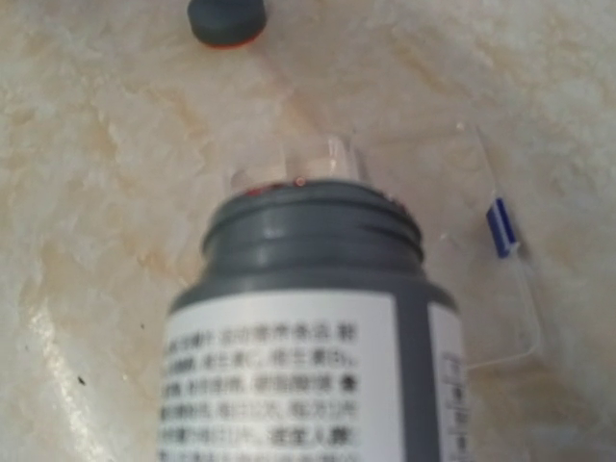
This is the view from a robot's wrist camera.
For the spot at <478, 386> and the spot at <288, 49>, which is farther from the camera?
spot at <288, 49>

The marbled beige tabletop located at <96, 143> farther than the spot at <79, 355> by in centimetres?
5.6

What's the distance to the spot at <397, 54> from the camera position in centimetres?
30.1

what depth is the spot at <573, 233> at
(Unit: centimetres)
24.2

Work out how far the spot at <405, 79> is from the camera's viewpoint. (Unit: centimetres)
29.2

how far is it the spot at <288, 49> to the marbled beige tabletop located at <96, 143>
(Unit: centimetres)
13.5

